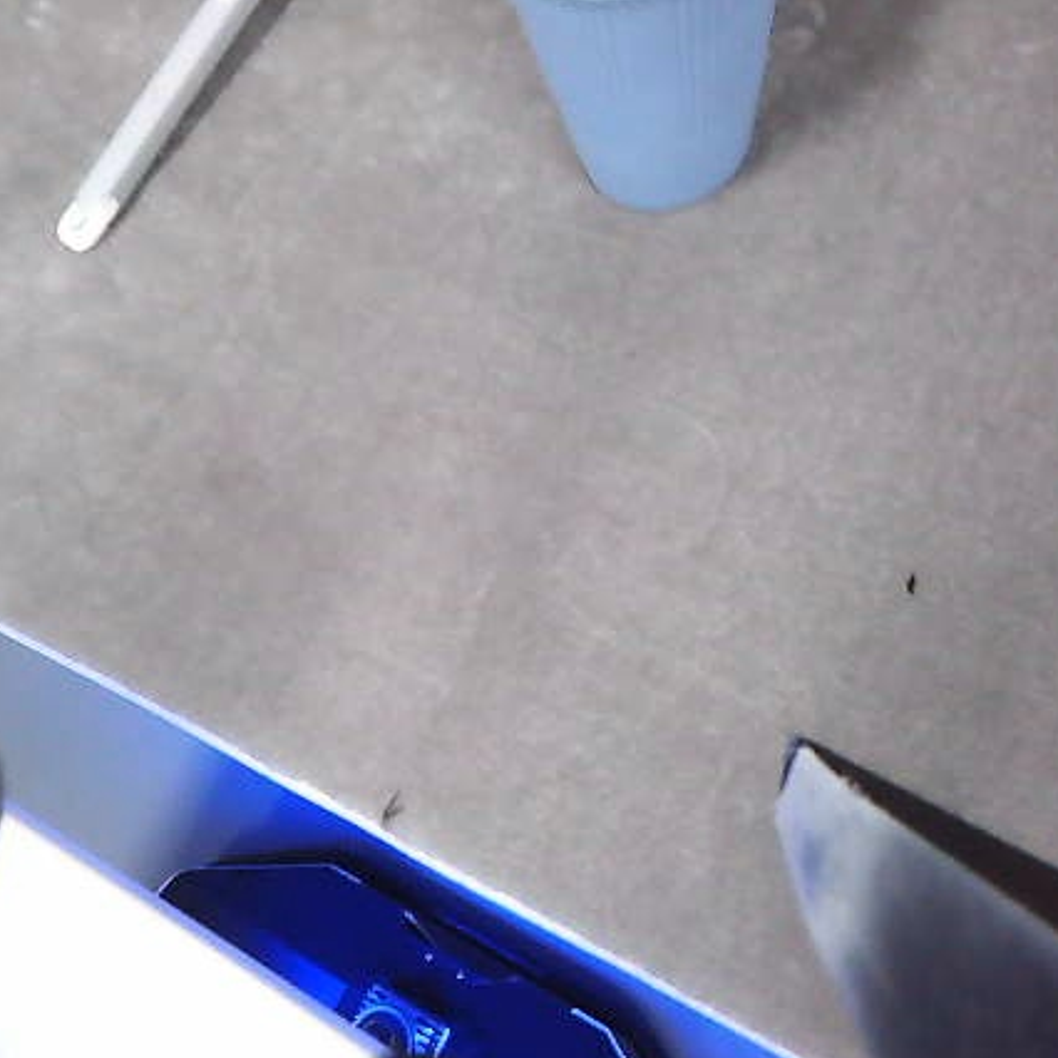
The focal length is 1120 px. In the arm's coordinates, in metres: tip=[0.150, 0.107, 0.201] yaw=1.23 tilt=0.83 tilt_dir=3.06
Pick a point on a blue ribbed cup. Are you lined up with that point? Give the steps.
Blue ribbed cup: pixel (651, 43)
Where the gripper would land if lowered straight down: (582, 927)
Gap right in the picture ≈ 0.042 m
Gap up in the picture ≈ 0.210 m
Picture right, in the arm's axes = (cos(yaw), sin(yaw)) = (cos(1.23), sin(1.23)) = (0.334, 0.942)
Picture up, in the arm's axes = (-sin(yaw), cos(yaw)) = (-0.942, 0.334)
Move = gap right * picture right + gap up * picture up = 0.042 * (0.334, 0.942) + 0.210 * (-0.942, 0.334) = (-0.184, 0.110) m
Target = tip + move = (0.150, 0.107) + (-0.184, 0.110) = (-0.034, 0.217) m
Distance to move = sqrt((-0.184)^2 + 0.110^2) = 0.214 m
Lined up (within 0.02 m)? 0.214 >= 0.02, so no
